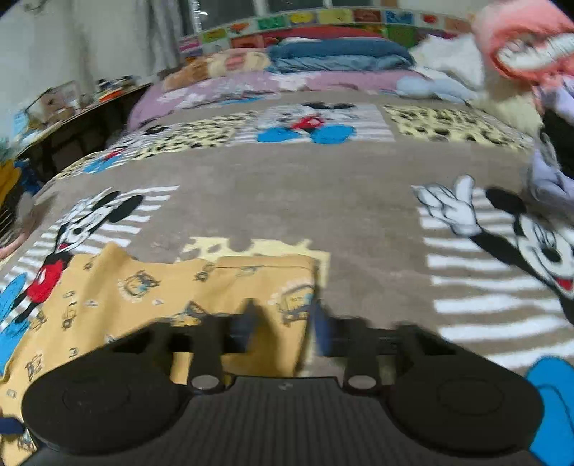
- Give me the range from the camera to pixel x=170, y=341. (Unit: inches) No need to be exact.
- Maybe 3 in.
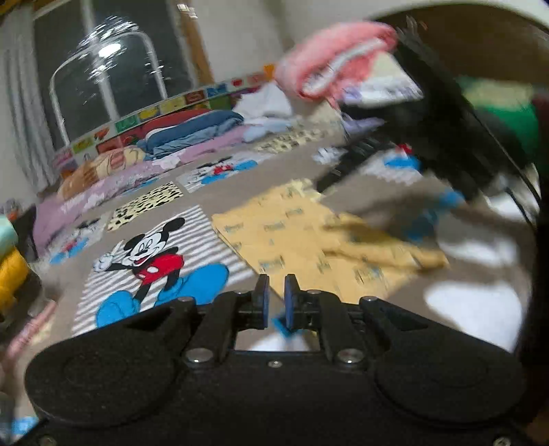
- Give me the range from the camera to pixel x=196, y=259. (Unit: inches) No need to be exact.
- Maybe 12 in.
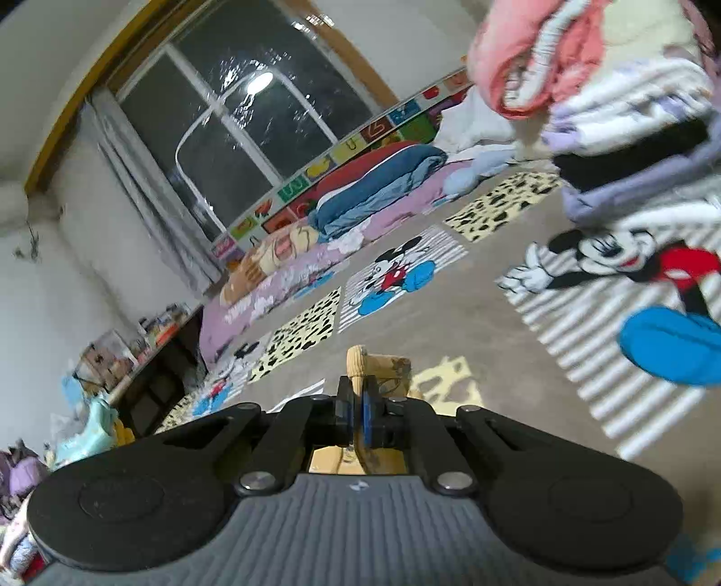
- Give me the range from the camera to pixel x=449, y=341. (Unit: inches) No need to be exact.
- Maybe 16 in.
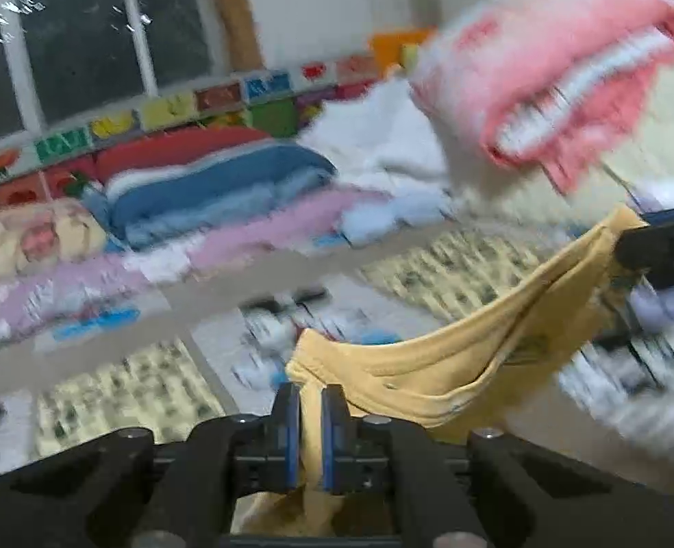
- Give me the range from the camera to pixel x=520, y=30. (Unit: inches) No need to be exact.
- Maybe 35 in.
